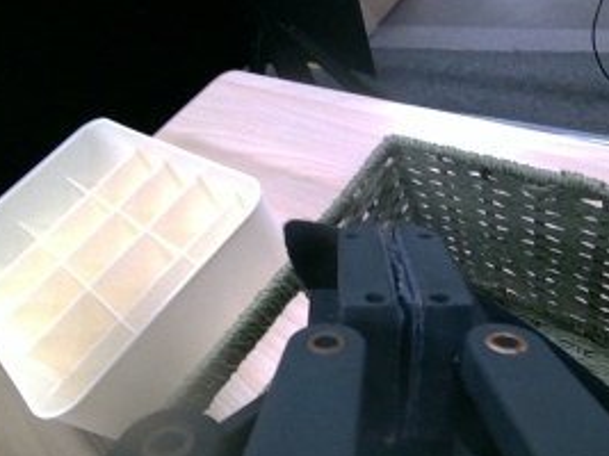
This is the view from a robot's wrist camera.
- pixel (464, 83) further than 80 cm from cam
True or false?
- true
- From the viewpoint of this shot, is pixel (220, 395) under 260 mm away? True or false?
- false
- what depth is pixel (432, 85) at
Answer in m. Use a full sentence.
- Looking through the camera, pixel (432, 85) is about 1.514 m away.
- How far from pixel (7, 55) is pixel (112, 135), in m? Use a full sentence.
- Going straight from pixel (112, 135) to pixel (7, 55) covers 0.889 m.
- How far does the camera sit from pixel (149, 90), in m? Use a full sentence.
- Along the camera's viewing axis, pixel (149, 90) is 1.455 m out.
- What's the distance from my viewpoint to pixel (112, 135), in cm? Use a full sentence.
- The distance from the camera to pixel (112, 135) is 51.6 cm.
